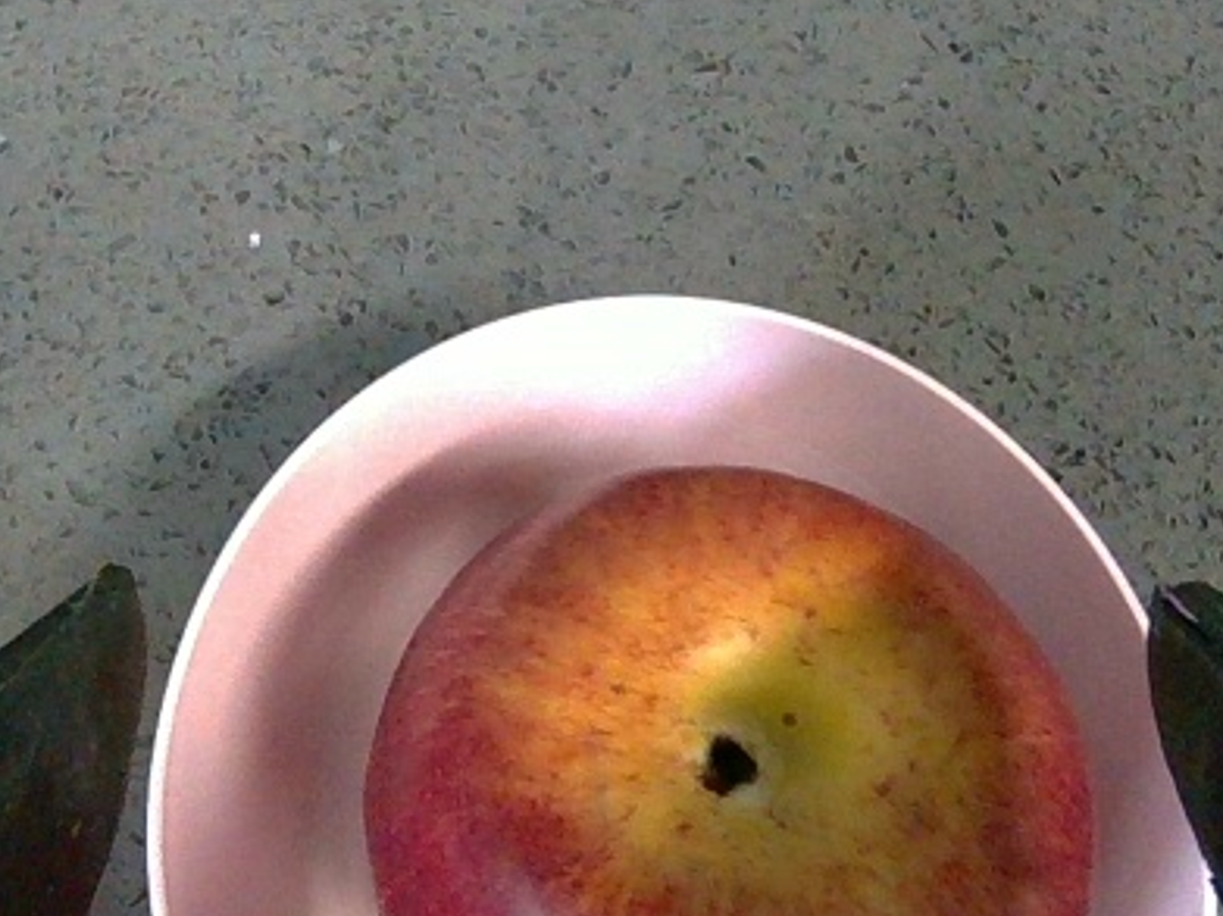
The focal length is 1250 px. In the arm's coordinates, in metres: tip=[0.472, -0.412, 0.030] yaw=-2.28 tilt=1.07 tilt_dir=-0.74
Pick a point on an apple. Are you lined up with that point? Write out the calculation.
Apple: pixel (727, 795)
Spot straight below the gripper: (603, 673)
Offset right in the image ≈ 0.011 m
Offset up in the image ≈ -0.011 m
Image right, in the arm's axes = (cos(yaw), sin(yaw)) = (cos(-2.28), sin(-2.28)) = (-0.651, -0.759)
Image up, in the arm's axes = (-sin(yaw), cos(yaw)) = (0.759, -0.651)
Move = offset right × image right + offset up × image up = 0.011 × (-0.651, -0.759) + (-0.011) × (0.759, -0.651) = (-0.016, -0.001) m
Target = tip + move = (0.472, -0.412) + (-0.016, -0.001) = (0.456, -0.413) m
Length of the move = √((-0.016)² + (-0.001)²) = 0.016 m
Lined up (within 0.02 m)? 0.016 < 0.02, so yes
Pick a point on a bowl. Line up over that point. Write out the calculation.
Bowl: pixel (555, 401)
Spot straight below the gripper: (603, 673)
Offset right in the image ≈ -0.001 m
Offset up in the image ≈ 0.045 m
Image right, in the arm's axes = (cos(yaw), sin(yaw)) = (cos(-2.28), sin(-2.28)) = (-0.651, -0.759)
Image up, in the arm's axes = (-sin(yaw), cos(yaw)) = (0.759, -0.651)
Move = offset right × image right + offset up × image up = -0.001 × (-0.651, -0.759) + 0.045 × (0.759, -0.651) = (0.035, -0.029) m
Target = tip + move = (0.472, -0.412) + (0.035, -0.029) = (0.507, -0.441) m
Length of the move = √(0.035² + (-0.029)²) = 0.045 m
Already lined up (within 0.02 m)? 0.045 ≥ 0.02, so no
